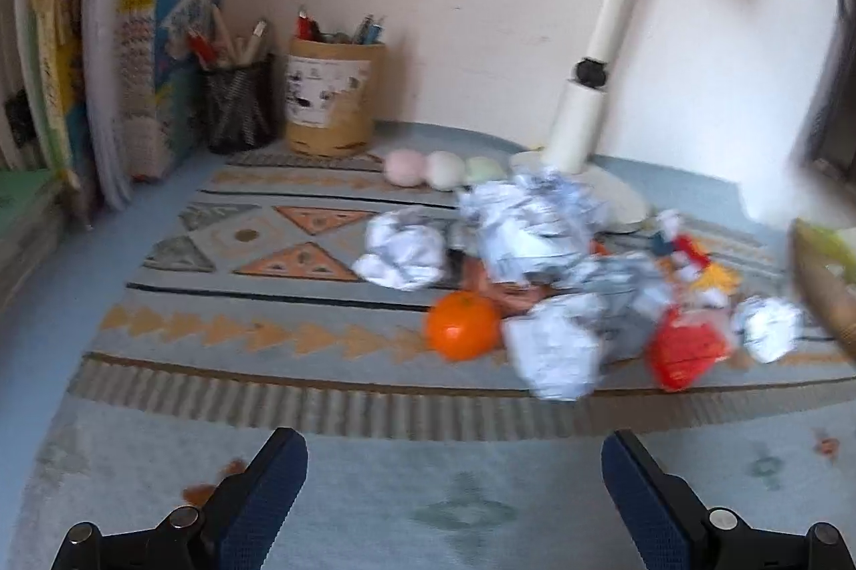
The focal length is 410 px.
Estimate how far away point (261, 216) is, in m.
0.285
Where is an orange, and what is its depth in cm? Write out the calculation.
Pixel: (463, 325)
Opposite edges: (424, 326), (500, 326)
Size in the image = 500 - 424 = 76 px
Physical size ≈ 3.9 cm
Depth = focal length * physical size / size in the image = 410 * 3.9 / 76 = 21.0 cm
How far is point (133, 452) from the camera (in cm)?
14.1
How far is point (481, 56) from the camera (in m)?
0.388
